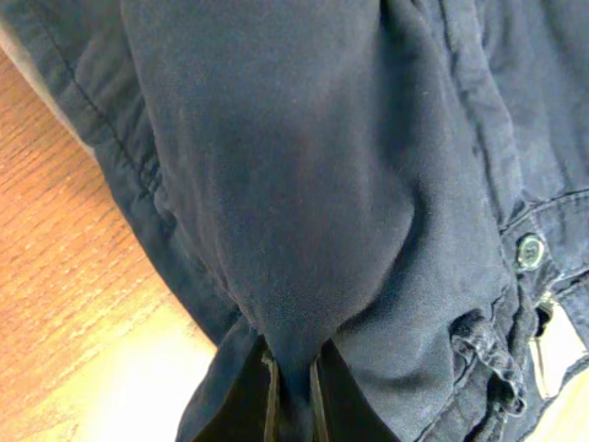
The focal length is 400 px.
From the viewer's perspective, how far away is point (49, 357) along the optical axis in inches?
7.44

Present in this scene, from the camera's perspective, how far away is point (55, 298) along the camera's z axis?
0.19 metres

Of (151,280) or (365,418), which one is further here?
(151,280)

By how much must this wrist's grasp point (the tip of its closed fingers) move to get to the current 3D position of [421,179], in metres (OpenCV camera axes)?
(0.054, -0.052, 0.071)

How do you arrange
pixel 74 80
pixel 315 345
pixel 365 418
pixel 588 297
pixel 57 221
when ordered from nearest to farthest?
pixel 365 418 → pixel 315 345 → pixel 74 80 → pixel 57 221 → pixel 588 297

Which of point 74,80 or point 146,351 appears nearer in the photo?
point 74,80

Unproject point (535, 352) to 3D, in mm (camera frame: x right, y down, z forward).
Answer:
(125, 69, 207)

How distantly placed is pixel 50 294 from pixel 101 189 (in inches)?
2.18

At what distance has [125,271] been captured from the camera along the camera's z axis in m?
0.20

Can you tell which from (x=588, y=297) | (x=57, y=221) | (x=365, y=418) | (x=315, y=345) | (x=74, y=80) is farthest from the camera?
(x=588, y=297)

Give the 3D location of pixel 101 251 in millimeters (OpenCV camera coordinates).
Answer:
(-95, 15, 194)

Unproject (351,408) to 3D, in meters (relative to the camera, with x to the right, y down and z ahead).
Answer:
(0.009, 0.028, 0.060)

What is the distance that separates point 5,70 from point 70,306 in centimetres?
11.8

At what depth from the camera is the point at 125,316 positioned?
19.5 cm

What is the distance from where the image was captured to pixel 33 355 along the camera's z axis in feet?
0.62

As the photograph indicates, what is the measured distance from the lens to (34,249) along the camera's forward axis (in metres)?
0.19

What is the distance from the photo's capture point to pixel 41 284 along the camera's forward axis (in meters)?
0.19

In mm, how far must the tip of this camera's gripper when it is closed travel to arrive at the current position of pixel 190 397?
127

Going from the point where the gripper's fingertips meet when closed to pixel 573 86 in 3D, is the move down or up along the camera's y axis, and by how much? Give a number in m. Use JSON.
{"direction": "up", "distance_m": 0.108}

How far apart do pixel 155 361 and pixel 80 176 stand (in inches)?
3.87

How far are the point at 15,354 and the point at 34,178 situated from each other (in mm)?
84

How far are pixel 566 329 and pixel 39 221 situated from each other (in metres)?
0.28

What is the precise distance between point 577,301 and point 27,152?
0.29 meters

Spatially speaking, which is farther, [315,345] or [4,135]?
[4,135]

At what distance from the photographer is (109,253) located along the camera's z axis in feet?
0.64

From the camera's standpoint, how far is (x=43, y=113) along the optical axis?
19.1 centimetres

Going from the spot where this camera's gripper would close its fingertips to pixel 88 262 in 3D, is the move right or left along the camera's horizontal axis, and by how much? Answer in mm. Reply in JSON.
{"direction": "left", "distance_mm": 99}
